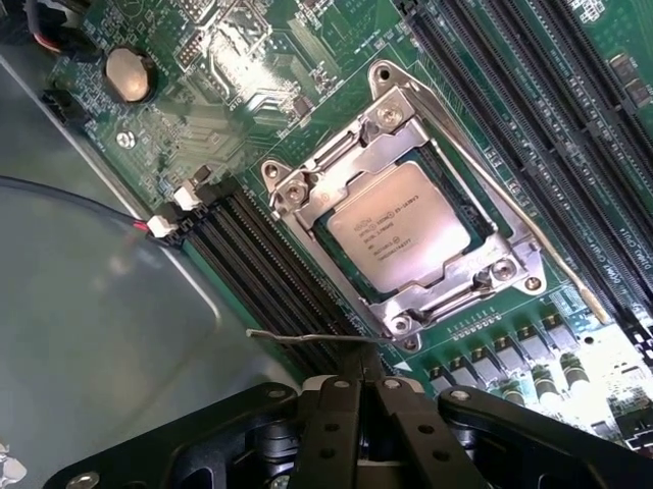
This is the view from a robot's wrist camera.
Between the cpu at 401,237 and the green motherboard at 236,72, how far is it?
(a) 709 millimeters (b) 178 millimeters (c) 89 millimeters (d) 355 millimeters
(c) 89 millimeters
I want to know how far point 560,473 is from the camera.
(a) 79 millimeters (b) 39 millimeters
(a) 79 millimeters
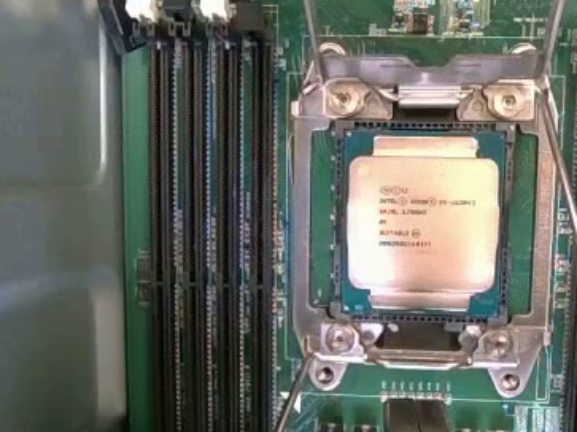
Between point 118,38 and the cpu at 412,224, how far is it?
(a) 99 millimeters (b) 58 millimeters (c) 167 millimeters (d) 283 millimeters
(a) 99 millimeters
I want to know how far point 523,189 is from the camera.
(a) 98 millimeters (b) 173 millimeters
(b) 173 millimeters
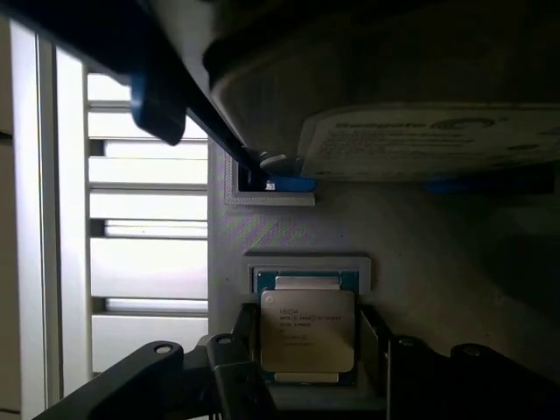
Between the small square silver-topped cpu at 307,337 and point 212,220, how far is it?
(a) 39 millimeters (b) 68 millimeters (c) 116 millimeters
(b) 68 millimeters
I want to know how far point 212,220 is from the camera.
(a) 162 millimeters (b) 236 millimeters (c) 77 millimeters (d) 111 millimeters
(a) 162 millimeters
